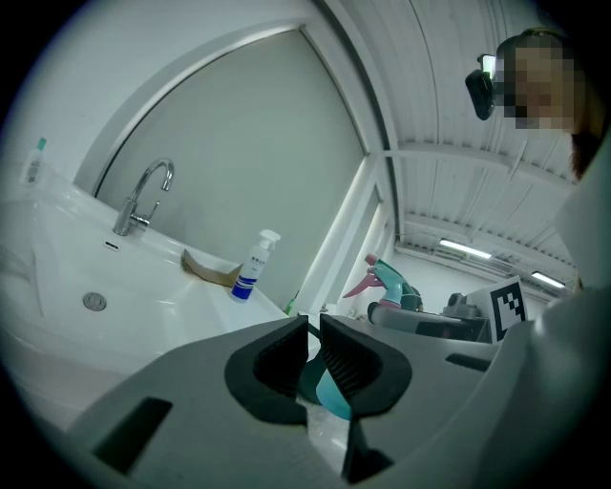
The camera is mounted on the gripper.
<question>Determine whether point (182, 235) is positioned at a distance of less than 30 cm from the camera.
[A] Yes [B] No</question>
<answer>B</answer>
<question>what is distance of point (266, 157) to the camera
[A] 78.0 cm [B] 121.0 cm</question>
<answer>A</answer>
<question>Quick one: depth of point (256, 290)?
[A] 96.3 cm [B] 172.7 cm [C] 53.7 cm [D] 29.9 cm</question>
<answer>C</answer>
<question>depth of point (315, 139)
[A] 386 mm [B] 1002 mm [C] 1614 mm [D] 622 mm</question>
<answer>B</answer>
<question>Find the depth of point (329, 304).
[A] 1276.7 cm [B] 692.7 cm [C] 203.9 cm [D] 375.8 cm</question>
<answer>C</answer>
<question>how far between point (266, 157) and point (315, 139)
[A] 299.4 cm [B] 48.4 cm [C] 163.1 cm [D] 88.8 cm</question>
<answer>B</answer>
